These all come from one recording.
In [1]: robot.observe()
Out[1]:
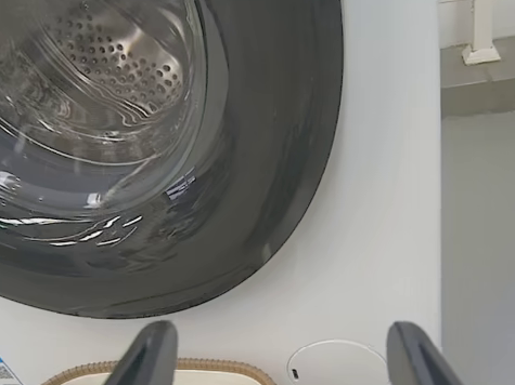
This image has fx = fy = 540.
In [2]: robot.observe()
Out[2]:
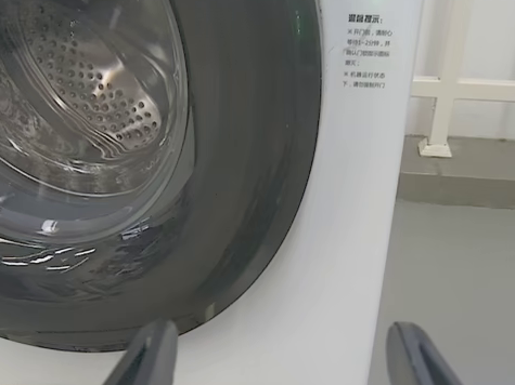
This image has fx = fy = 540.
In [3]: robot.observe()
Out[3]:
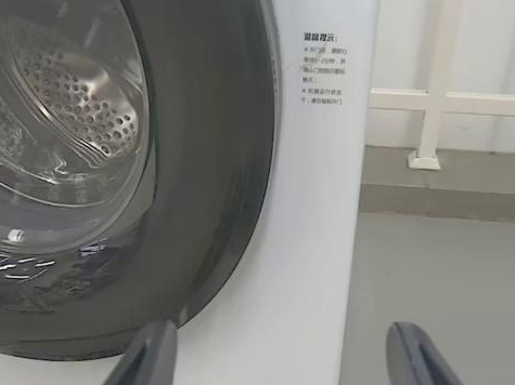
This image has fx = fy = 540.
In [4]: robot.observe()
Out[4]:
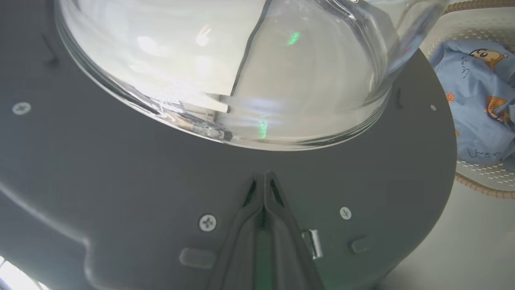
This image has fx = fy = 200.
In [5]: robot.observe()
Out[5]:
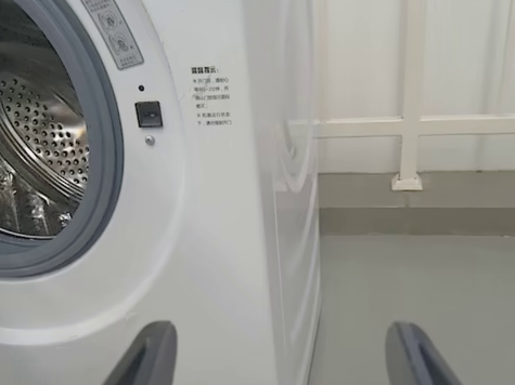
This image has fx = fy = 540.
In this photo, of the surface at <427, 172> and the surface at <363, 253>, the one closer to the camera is the surface at <363, 253>.
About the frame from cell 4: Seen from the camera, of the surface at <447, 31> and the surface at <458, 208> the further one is the surface at <458, 208>.
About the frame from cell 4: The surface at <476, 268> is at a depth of 36.3 centimeters.
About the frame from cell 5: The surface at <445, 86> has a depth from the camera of 122.9 centimeters.
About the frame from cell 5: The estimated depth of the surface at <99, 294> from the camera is 55.6 centimeters.
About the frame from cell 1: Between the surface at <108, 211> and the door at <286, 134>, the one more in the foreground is the door at <286, 134>.
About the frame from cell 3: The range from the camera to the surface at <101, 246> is 44.4 centimeters.
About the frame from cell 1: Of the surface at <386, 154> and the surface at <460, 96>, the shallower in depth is the surface at <386, 154>.
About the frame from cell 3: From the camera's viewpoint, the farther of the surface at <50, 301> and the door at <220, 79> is the surface at <50, 301>.
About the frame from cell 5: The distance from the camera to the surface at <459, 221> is 121.1 centimeters.
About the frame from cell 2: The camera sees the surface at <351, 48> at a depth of 36.2 centimeters.
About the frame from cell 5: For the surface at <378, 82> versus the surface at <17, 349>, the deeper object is the surface at <378, 82>.
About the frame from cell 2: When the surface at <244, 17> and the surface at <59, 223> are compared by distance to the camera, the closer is the surface at <244, 17>.
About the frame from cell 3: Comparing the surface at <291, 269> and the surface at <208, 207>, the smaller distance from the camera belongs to the surface at <208, 207>.
